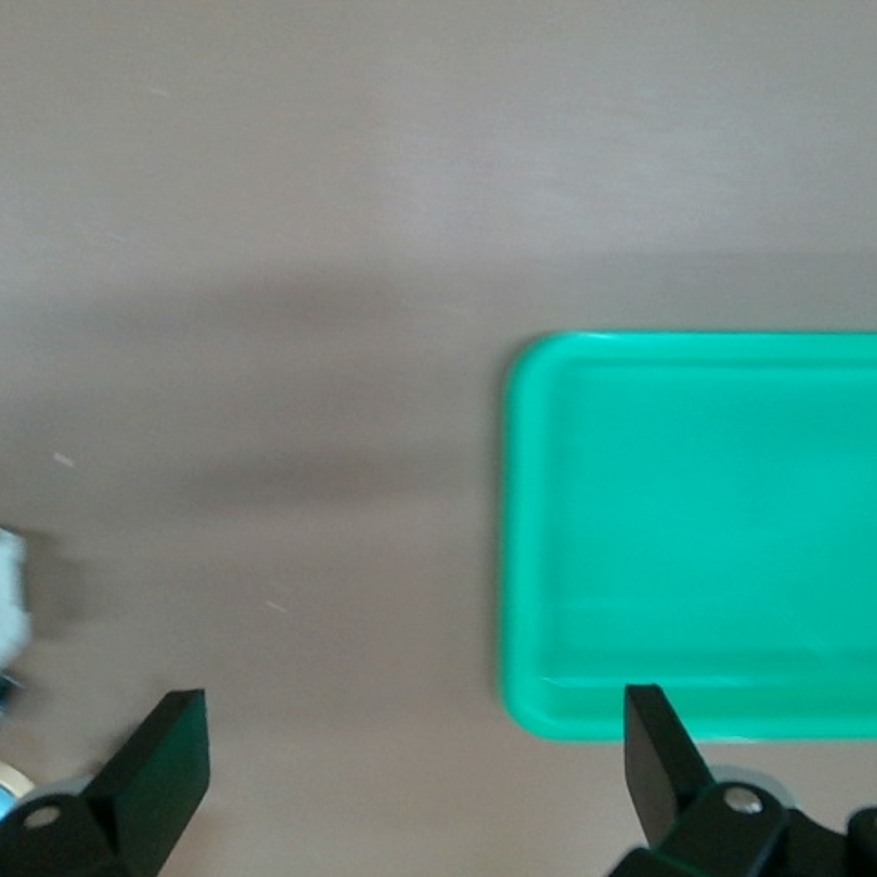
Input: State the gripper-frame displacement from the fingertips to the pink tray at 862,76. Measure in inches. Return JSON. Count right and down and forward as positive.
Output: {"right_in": null, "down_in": null, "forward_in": null}
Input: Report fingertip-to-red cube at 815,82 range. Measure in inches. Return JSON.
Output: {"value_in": null}
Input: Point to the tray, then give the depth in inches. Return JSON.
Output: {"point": [768, 713], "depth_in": 18.2}
